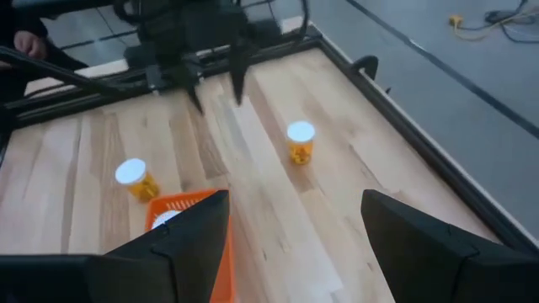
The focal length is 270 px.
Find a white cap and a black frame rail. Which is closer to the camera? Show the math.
White cap: at (130, 171), depth ≈ 40.6 cm
Black frame rail: at (27, 112), depth ≈ 59.5 cm
Comparison: 40.6 < 59.5
Closer to the camera: white cap
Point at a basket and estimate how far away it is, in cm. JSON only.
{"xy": [177, 202], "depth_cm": 39.0}
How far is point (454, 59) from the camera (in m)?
2.083
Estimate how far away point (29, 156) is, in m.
0.527
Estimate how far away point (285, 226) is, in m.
0.406
